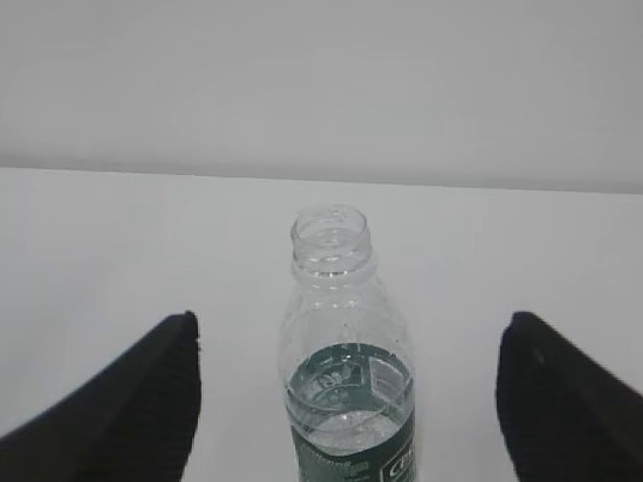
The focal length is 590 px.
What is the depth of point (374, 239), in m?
0.483
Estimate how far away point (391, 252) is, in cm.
46.7
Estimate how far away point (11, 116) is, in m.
0.600
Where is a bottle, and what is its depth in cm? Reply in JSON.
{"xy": [348, 365], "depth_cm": 23.6}
